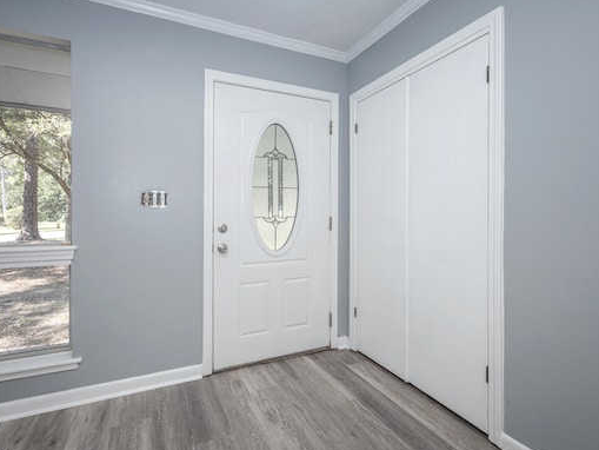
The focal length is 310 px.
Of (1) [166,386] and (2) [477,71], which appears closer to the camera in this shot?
(2) [477,71]

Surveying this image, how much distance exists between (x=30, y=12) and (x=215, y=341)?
7.76 ft

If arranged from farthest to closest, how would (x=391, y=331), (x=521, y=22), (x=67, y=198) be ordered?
(x=391, y=331) > (x=67, y=198) > (x=521, y=22)

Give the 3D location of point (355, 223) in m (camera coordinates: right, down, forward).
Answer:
(0.48, -0.01, 2.67)

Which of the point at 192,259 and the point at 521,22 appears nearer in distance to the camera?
the point at 521,22

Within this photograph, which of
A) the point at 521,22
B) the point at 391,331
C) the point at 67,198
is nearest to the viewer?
the point at 521,22

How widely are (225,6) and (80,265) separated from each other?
1929mm

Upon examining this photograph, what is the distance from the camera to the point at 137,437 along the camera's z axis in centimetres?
160

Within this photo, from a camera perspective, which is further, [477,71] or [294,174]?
[294,174]

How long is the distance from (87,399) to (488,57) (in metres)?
3.04

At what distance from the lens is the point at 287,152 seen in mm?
2541

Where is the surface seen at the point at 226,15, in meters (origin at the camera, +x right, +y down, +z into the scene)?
(-0.51, -1.46, 2.15)

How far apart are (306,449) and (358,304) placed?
4.22 ft

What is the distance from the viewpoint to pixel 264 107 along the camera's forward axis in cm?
242

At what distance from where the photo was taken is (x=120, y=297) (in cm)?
198

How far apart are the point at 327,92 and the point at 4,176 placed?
7.76 ft

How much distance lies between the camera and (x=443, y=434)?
1.69 meters

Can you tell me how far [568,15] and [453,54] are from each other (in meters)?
0.56

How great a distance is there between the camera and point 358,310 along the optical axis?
2.67 m

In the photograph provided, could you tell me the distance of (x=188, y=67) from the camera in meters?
2.17

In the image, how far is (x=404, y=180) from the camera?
2188 millimetres

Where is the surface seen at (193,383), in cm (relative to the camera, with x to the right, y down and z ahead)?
(-75, 111, 213)

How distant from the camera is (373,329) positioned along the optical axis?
8.18 feet
